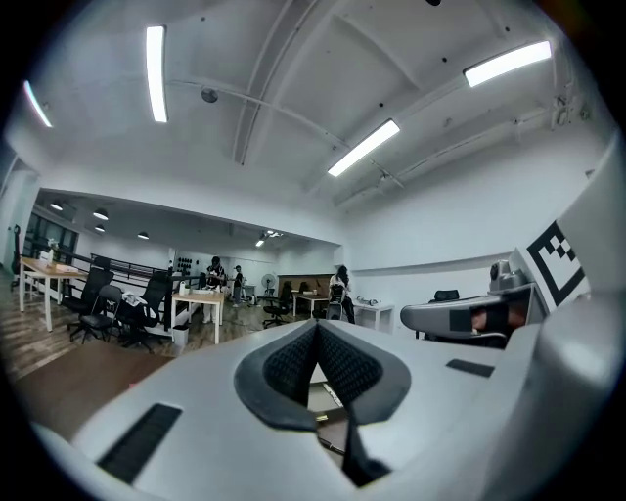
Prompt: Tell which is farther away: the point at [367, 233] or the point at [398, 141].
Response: the point at [367, 233]

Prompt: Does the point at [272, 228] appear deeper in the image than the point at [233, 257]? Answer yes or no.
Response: no

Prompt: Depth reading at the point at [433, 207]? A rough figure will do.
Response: about 6 feet

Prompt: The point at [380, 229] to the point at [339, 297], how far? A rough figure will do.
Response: about 5 feet

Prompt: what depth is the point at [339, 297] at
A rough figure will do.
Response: about 8 feet

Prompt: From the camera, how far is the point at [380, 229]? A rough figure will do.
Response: about 9 feet

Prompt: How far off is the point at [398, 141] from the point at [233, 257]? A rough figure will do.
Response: about 19 feet

